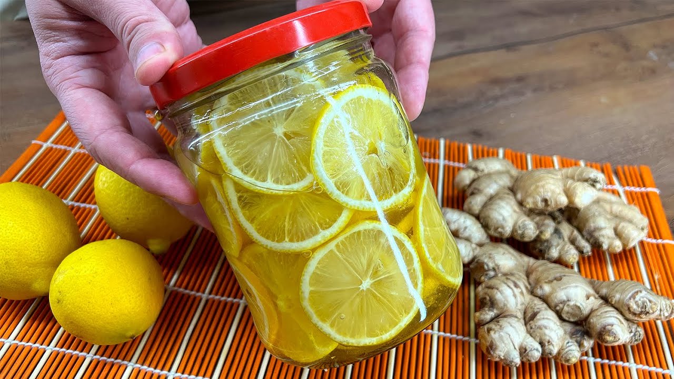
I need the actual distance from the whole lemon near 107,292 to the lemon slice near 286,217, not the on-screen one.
about 4.6 inches
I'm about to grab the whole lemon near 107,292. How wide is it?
about 2.5 inches
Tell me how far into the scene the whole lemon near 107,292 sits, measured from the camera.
about 14.5 inches
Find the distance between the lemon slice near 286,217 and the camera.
about 12.8 inches
